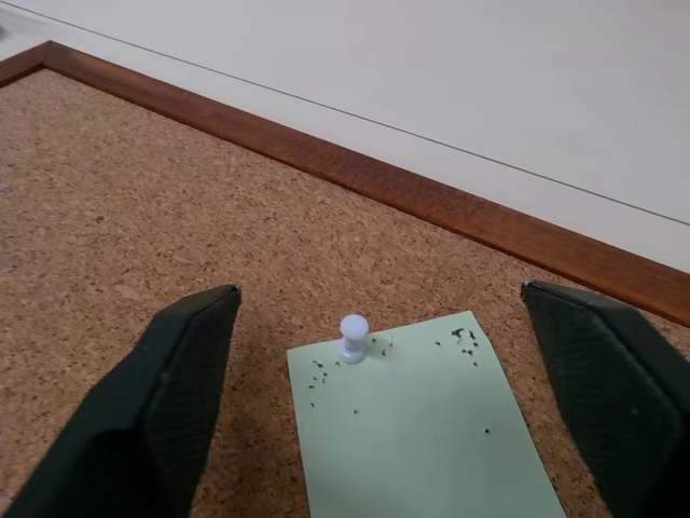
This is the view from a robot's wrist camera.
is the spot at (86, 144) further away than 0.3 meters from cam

No

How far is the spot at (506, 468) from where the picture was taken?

0.093 meters

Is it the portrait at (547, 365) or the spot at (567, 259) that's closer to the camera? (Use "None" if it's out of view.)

None

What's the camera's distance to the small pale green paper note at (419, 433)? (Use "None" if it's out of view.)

0.098 meters

